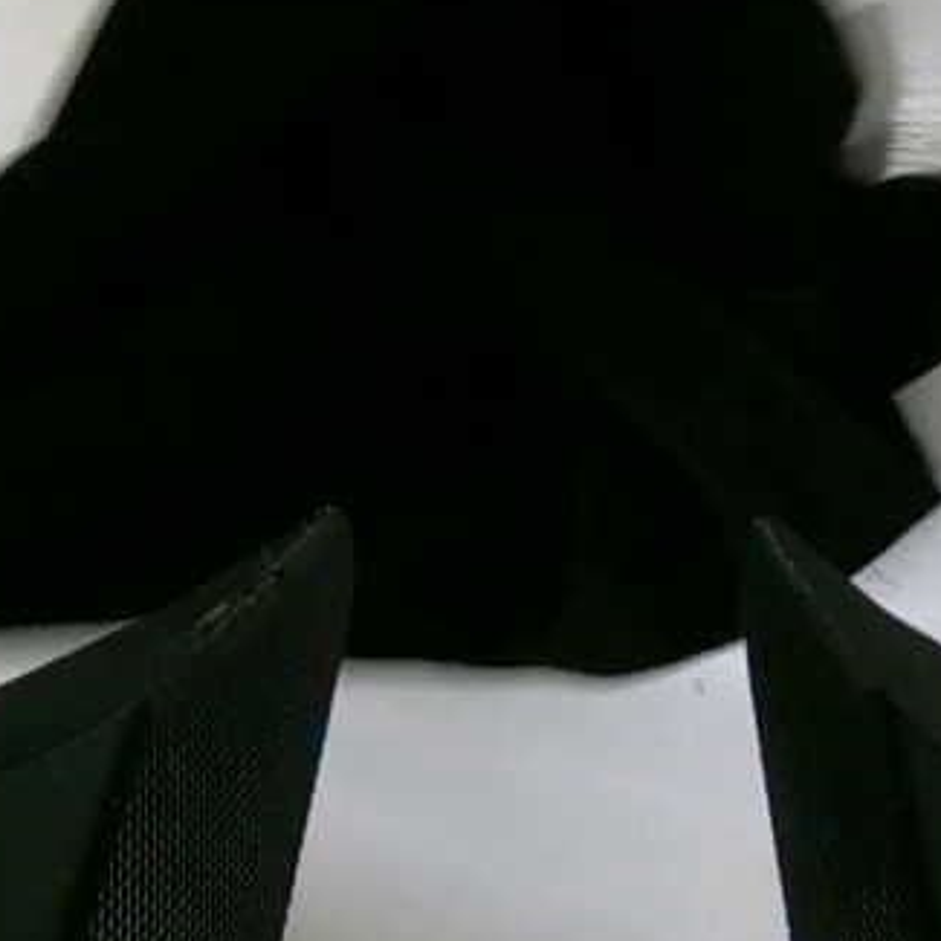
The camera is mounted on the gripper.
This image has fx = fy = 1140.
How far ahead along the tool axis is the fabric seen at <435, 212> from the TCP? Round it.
~18 centimetres
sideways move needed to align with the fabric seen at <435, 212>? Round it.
4 centimetres left
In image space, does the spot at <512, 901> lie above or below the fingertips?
below
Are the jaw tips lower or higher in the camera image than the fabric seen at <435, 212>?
lower
